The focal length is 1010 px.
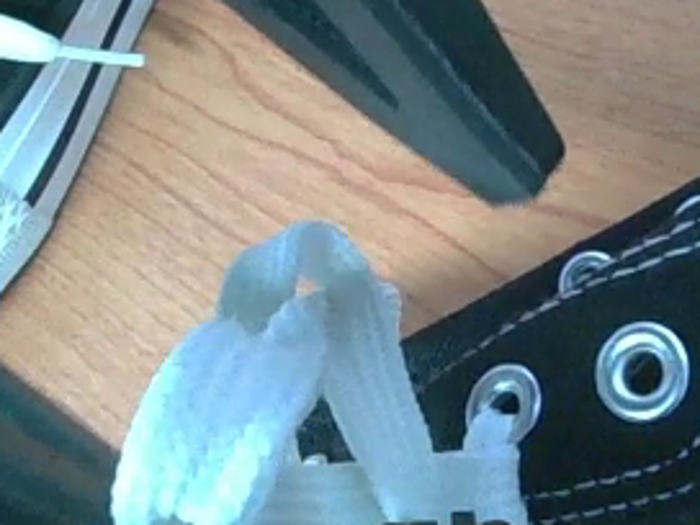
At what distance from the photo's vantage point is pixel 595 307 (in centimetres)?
10.6

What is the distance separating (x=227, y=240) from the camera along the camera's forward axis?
0.216 meters

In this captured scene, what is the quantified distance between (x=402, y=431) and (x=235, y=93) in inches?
5.47

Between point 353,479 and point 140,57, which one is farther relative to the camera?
point 140,57

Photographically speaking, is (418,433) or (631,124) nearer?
(418,433)

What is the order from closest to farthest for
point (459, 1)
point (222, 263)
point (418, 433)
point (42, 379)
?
point (459, 1) < point (418, 433) < point (222, 263) < point (42, 379)

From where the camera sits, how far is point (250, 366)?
0.277 ft

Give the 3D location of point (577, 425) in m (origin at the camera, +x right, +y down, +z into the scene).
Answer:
(0.023, 0.017, 0.103)

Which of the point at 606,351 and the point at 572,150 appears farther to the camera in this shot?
the point at 572,150

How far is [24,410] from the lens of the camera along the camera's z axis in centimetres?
9.7

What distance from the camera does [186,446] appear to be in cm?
7.5

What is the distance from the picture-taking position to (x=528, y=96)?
88 millimetres

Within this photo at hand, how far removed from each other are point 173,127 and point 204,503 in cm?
16.9

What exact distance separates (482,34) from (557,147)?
1.4cm

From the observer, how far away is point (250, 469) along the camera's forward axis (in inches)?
2.98

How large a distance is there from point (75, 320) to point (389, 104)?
15.2 centimetres

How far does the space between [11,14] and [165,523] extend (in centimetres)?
17.6

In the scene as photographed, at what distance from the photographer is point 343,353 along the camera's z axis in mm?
105

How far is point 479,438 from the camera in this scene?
106 mm

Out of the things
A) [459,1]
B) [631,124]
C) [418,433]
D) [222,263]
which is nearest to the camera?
[459,1]

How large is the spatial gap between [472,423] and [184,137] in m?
0.141

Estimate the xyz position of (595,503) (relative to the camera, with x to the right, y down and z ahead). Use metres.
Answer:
(0.025, 0.024, 0.100)

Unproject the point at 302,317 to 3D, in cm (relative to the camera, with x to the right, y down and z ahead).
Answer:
(-0.5, 0.5, 10.2)
